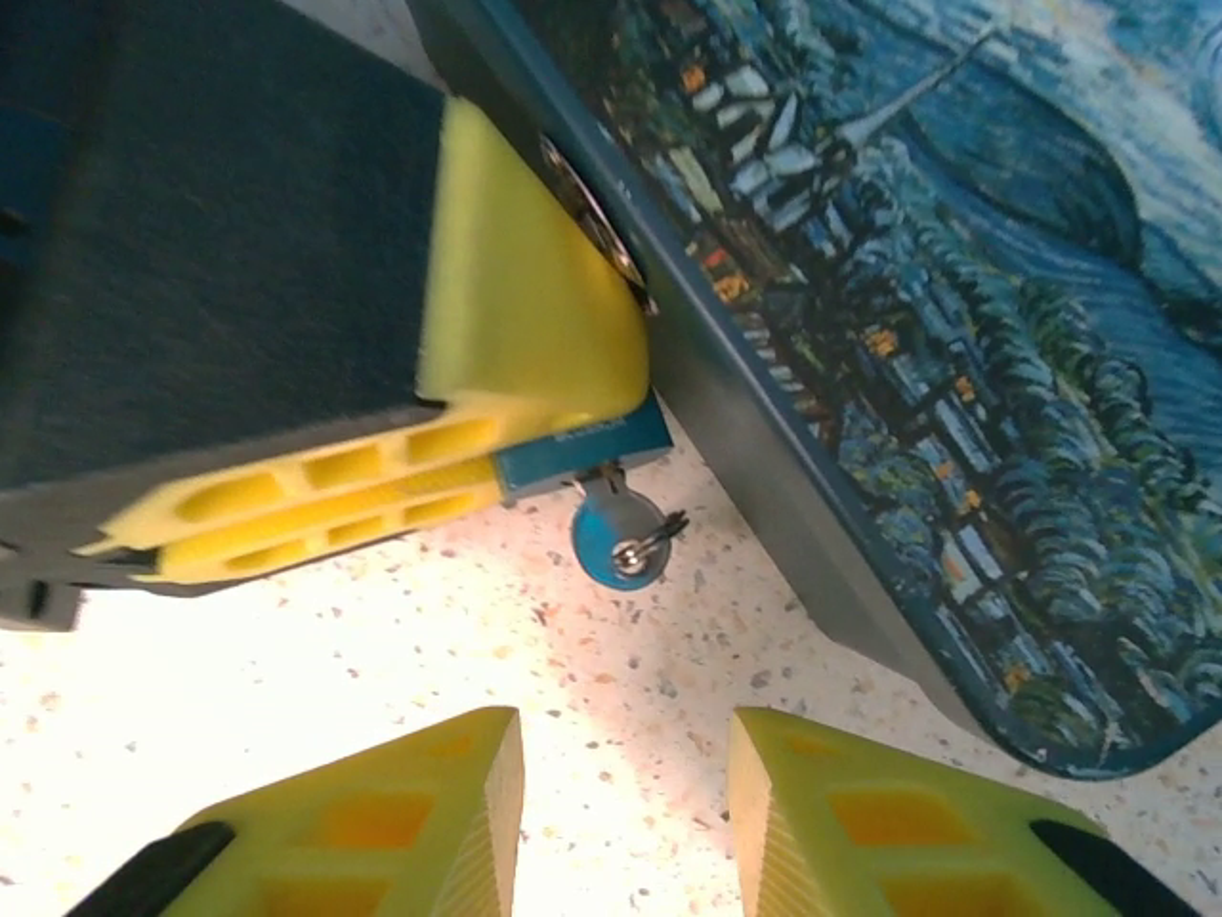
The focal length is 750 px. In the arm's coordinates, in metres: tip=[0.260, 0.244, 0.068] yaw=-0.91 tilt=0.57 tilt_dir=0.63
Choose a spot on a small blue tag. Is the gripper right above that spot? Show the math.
Small blue tag: pixel (621, 539)
Going straight down, the gripper lands at: (618, 670)
Offset right in the picture ≈ 0.000 m
Offset up in the picture ≈ 0.026 m
Picture right, in the arm's axes = (cos(yaw), sin(yaw)) = (cos(-0.91), sin(-0.91)) = (0.614, -0.790)
Picture up, in the arm's axes = (-sin(yaw), cos(yaw)) = (0.790, 0.614)
Move = offset right × picture right + offset up × picture up = 0.000 × (0.614, -0.790) + 0.026 × (0.790, 0.614) = (0.021, 0.016) m
Goal = tip + move = (0.260, 0.244) + (0.021, 0.016) = (0.281, 0.260) m
Distance to move = √(0.021² + 0.016²) = 0.026 m
Lined up (within 0.02 m)? 0.026 ≥ 0.02, so no
